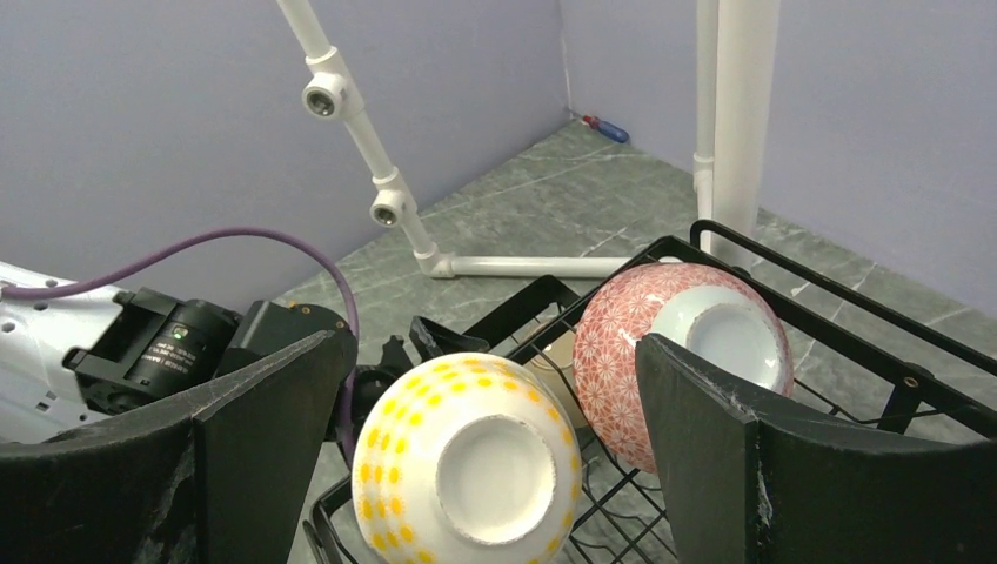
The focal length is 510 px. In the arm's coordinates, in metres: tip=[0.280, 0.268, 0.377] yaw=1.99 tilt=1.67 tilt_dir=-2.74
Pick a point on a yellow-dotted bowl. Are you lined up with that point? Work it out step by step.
Yellow-dotted bowl: pixel (466, 461)
Where the gripper would land if lowered vertically: (549, 487)
Offset right in the image ≈ -0.031 m
Offset up in the image ≈ 0.006 m
Image right, in the arm's axes = (cos(yaw), sin(yaw)) = (cos(1.99), sin(1.99)) = (-0.407, 0.913)
Image up, in the arm's axes = (-sin(yaw), cos(yaw)) = (-0.913, -0.407)
Move = offset right × image right + offset up × image up = -0.031 × (-0.407, 0.913) + 0.006 × (-0.913, -0.407) = (0.007, -0.031) m
Goal = tip + move = (0.280, 0.268) + (0.007, -0.031) = (0.287, 0.237) m
Distance to move = √(0.007² + (-0.031)²) = 0.032 m
Lined up (within 0.02 m)? 0.032 ≥ 0.02, so no
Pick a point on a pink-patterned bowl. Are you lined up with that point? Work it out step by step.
Pink-patterned bowl: pixel (687, 302)
Where the gripper would land if lowered vertically: (549, 487)
Offset right in the image ≈ 0.073 m
Offset up in the image ≈ 0.068 m
Image right, in the arm's axes = (cos(yaw), sin(yaw)) = (cos(1.99), sin(1.99)) = (-0.407, 0.913)
Image up, in the arm's axes = (-sin(yaw), cos(yaw)) = (-0.913, -0.407)
Move = offset right × image right + offset up × image up = 0.073 × (-0.407, 0.913) + 0.068 × (-0.913, -0.407) = (-0.092, 0.039) m
Goal = tip + move = (0.280, 0.268) + (-0.092, 0.039) = (0.188, 0.307) m
Distance to move = √((-0.092)² + 0.039²) = 0.100 m
Lined up (within 0.02 m)? 0.100 ≥ 0.02, so no
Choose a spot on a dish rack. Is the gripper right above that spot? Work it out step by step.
Dish rack: pixel (621, 534)
Where the gripper would land if lowered vertically: (549, 487)
Offset right in the image ≈ 0.020 m
Offset up in the image ≈ 0.063 m (as if seen from straight overhead; perspective puts the point's pixel below the landing spot)
Image right, in the arm's axes = (cos(yaw), sin(yaw)) = (cos(1.99), sin(1.99)) = (-0.407, 0.913)
Image up, in the arm's axes = (-sin(yaw), cos(yaw)) = (-0.913, -0.407)
Move = offset right × image right + offset up × image up = 0.020 × (-0.407, 0.913) + 0.063 × (-0.913, -0.407) = (-0.066, -0.007) m
Goal = tip + move = (0.280, 0.268) + (-0.066, -0.007) = (0.214, 0.261) m
Distance to move = √((-0.066)² + (-0.007)²) = 0.066 m
Lined up (within 0.02 m)? 0.066 ≥ 0.02, so no
